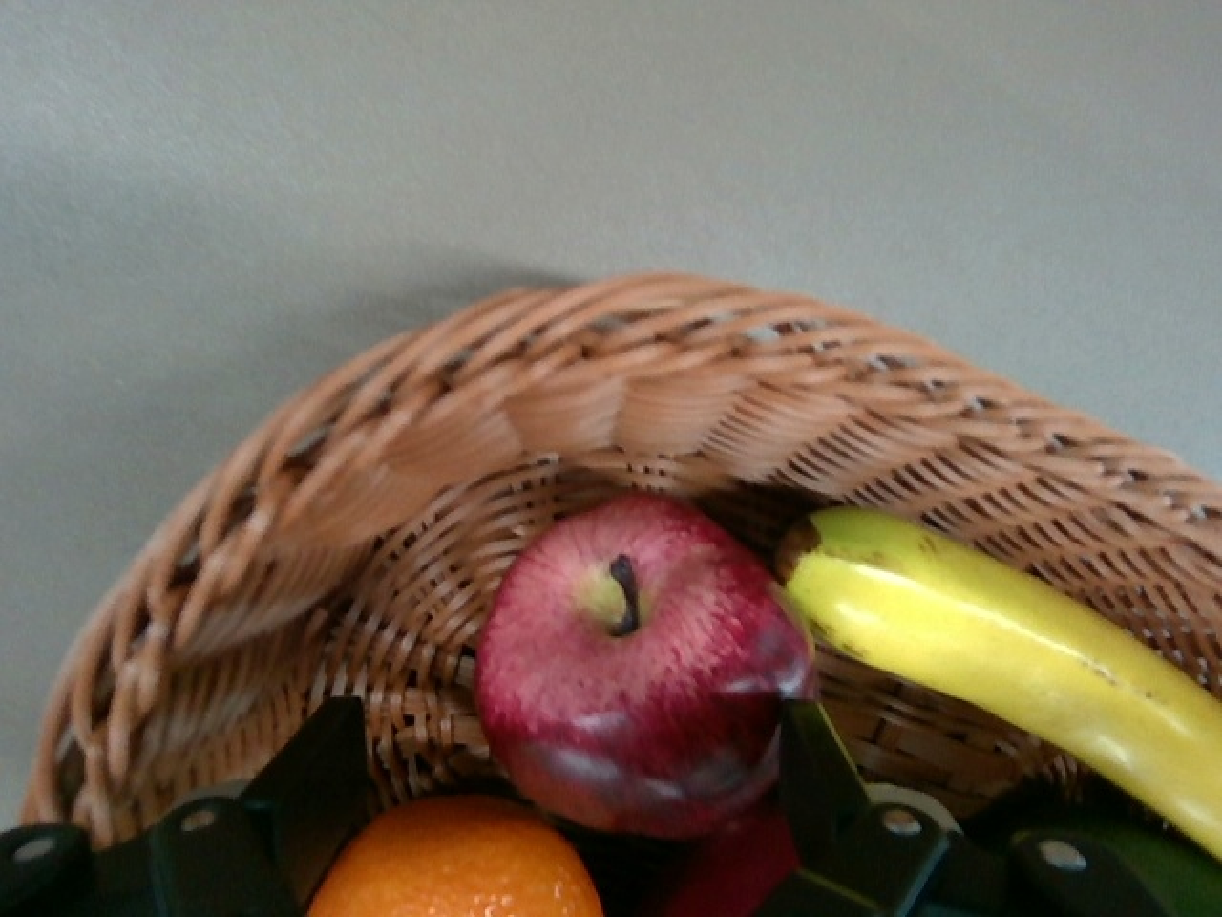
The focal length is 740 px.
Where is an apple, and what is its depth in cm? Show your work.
Position in the image: (640, 658)
Edges: (573, 822), (712, 522)
Span in pixels = sqrt((712 - 573)**2 + (822 - 522)**2) = 331 px
True span ~ 6.8 cm
Depth = focal length * true span / span in pixels = 740 * 6.8 / 331 = 15.2 cm
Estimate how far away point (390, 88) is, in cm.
17.8
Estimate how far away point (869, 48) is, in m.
0.200
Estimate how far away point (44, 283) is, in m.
0.171
